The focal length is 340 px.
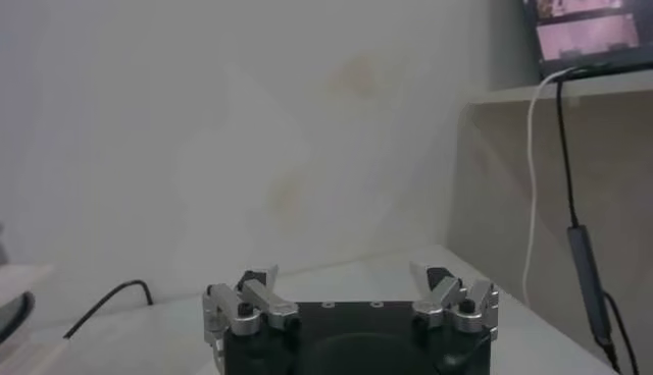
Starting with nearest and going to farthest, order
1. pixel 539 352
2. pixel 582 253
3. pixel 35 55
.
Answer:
1. pixel 539 352
2. pixel 582 253
3. pixel 35 55

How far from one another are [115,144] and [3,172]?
16.8 centimetres

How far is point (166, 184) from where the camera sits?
0.541 metres

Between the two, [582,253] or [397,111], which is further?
[397,111]

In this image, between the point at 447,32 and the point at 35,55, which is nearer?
the point at 35,55

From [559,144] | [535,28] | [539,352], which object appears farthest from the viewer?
[559,144]

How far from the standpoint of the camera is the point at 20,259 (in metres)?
0.528

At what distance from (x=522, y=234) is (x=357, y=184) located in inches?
14.68

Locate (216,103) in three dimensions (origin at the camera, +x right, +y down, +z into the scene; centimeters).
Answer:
(-17.8, -14.3, 53.2)

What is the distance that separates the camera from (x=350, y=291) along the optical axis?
52.2 cm

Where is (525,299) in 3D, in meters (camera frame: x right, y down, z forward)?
(0.411, 0.220, 0.696)

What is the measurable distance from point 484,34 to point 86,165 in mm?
702

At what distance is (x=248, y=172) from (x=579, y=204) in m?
0.669

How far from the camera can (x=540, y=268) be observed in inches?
27.86

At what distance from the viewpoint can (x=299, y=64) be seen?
0.546 meters

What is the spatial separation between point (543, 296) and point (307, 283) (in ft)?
1.721

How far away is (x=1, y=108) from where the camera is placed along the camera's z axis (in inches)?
19.26

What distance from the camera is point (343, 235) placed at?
0.614m

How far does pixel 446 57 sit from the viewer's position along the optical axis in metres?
0.592

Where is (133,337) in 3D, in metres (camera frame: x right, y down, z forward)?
(-0.284, 0.209, 0.482)

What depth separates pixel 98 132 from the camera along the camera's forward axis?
1.668 feet

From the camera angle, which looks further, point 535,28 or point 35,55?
point 535,28

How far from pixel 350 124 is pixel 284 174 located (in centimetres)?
14.3
